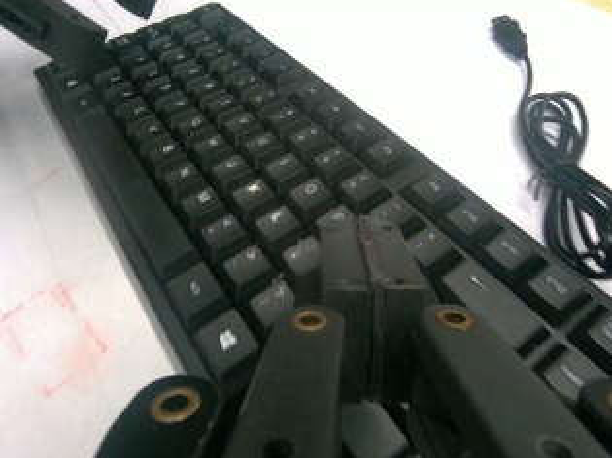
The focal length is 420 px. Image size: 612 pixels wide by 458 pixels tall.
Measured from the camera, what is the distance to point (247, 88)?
0.220 metres

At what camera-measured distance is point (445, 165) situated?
20.9 cm

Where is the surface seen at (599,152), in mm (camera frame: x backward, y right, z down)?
(-211, 151, -39)

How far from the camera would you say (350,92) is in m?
0.251

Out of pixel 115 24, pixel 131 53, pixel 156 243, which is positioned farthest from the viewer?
pixel 115 24

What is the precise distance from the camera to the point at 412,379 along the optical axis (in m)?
0.077

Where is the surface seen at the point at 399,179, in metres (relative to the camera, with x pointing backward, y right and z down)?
(-0.177, 0.039, -0.021)

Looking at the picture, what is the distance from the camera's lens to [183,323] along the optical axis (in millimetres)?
144

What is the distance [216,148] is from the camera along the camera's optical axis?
0.193 metres

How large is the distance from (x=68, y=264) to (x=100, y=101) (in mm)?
95

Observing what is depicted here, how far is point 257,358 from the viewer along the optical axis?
135 millimetres

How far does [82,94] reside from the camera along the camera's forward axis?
23.1 cm

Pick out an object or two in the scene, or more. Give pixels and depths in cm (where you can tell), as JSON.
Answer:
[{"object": "cable", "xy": [578, 204]}, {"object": "keyboard", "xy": [228, 171], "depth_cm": 18.3}]

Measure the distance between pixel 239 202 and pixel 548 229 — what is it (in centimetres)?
13.2

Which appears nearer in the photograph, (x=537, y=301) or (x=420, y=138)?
(x=537, y=301)

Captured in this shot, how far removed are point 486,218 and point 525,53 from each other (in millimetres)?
165

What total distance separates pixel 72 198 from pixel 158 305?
0.299 ft

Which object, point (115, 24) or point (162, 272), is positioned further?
point (115, 24)
